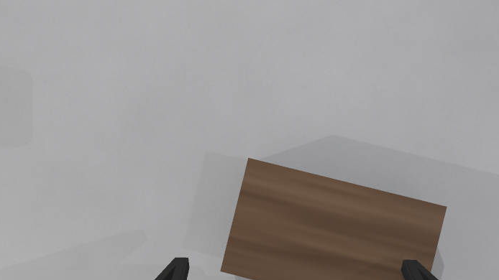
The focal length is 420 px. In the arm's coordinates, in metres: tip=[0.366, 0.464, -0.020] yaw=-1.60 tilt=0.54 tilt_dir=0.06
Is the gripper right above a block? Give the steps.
Block: pixel (330, 237)
Spot straight below the gripper: (295, 260)
Error right in the image ≈ 0.011 m
Error up in the image ≈ 0.007 m
Image right, in the arm's axes = (cos(yaw), sin(yaw)) = (cos(-1.60), sin(-1.60)) = (-0.029, -1.000)
Image up, in the arm's axes = (-sin(yaw), cos(yaw)) = (1.000, -0.029)
Move = error right × image right + error up × image up = 0.011 × (-0.029, -1.000) + 0.007 × (1.000, -0.029) = (0.007, -0.011) m
Goal = tip + move = (0.366, 0.464) + (0.007, -0.011) = (0.373, 0.453) m
Length of the move = √(0.007² + (-0.011)²) = 0.013 m
Lined up (within 0.02 m)? 0.013 < 0.02, so yes
